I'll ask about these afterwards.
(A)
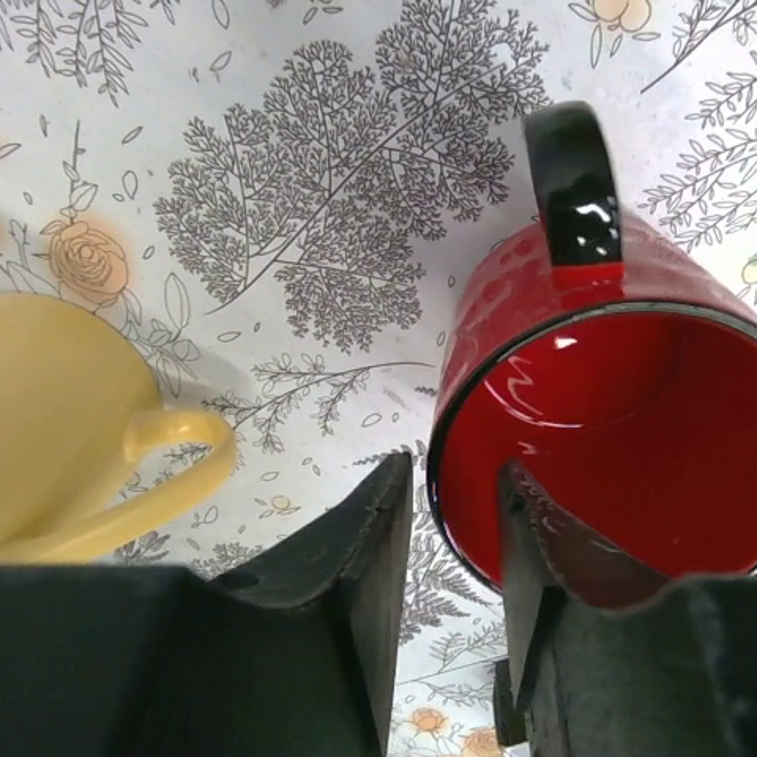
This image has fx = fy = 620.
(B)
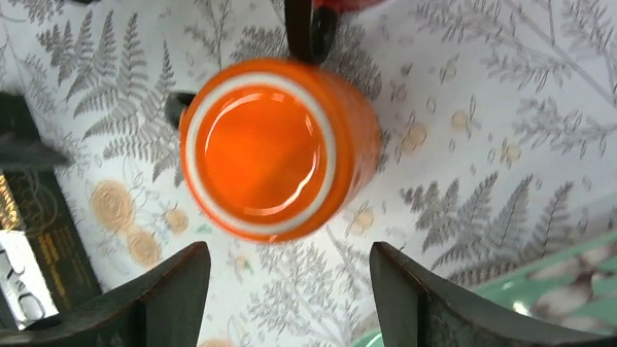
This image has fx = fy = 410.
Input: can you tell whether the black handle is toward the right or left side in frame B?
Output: Left.
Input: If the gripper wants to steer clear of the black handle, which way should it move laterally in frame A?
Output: Left.
